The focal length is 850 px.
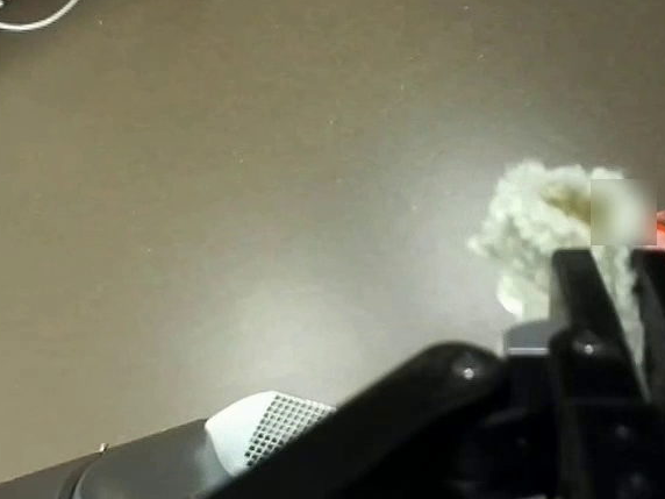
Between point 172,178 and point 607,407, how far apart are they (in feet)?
5.99

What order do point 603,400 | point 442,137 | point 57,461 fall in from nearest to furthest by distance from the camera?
point 603,400, point 442,137, point 57,461

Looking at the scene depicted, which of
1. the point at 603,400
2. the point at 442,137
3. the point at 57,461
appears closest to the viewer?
the point at 603,400

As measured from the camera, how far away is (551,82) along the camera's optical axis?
4.953ft

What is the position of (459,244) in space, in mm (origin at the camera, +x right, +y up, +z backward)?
(239, 9, -1582)

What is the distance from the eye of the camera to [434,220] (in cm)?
160.7

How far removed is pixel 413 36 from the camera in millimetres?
1635

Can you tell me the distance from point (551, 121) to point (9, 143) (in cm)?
126.9

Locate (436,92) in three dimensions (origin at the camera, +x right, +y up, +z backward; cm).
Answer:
(19.9, 30.1, -161.1)

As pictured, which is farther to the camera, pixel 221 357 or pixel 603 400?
pixel 221 357

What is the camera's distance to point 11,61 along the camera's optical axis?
2.09 metres

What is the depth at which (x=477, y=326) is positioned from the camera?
156.3cm

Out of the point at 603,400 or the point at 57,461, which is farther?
the point at 57,461

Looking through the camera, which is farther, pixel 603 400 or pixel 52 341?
pixel 52 341

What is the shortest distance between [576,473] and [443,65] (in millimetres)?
1572

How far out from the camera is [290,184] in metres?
1.75

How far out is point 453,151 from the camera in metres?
1.59

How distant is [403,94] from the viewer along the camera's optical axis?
1.64 meters

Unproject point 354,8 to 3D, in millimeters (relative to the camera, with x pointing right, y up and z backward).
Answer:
(44, 481, -1696)

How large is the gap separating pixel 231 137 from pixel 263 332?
1.338 ft

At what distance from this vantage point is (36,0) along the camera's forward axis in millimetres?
2057

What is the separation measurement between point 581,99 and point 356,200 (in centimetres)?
47.9

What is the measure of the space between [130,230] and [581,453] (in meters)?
1.89
